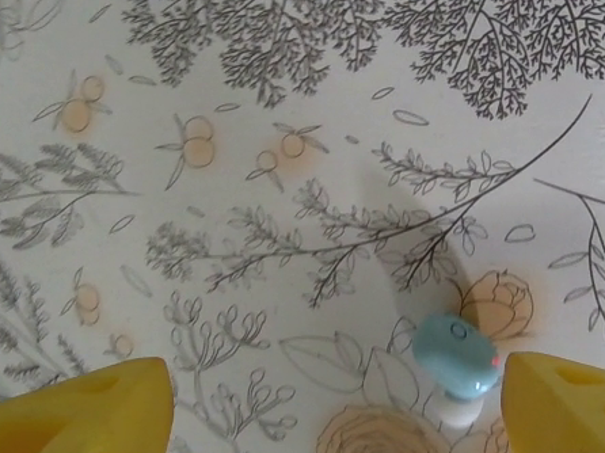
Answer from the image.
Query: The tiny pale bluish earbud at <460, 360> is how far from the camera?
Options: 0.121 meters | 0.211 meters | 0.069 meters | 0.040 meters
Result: 0.121 meters
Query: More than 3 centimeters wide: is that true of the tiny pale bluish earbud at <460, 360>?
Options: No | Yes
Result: No
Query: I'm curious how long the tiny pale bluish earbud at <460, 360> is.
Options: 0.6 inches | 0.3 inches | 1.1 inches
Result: 1.1 inches
